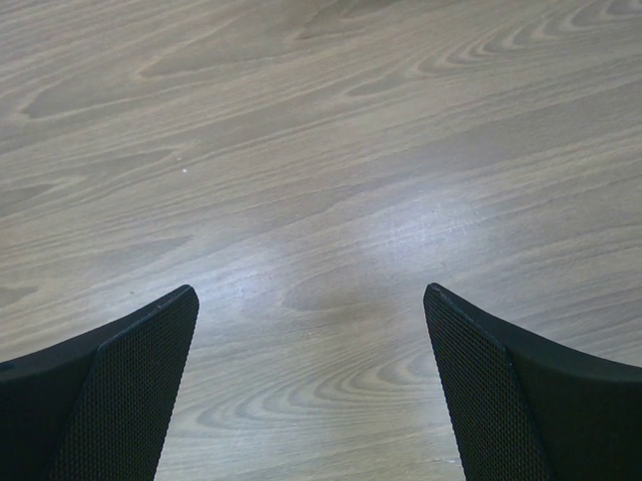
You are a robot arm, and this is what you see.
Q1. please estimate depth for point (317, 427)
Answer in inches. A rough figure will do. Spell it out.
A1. Eleven inches.

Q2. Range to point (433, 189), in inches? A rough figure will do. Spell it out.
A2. Eleven inches.

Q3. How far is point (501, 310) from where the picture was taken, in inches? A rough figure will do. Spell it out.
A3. Eleven inches.

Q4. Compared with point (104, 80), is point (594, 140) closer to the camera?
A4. Yes.

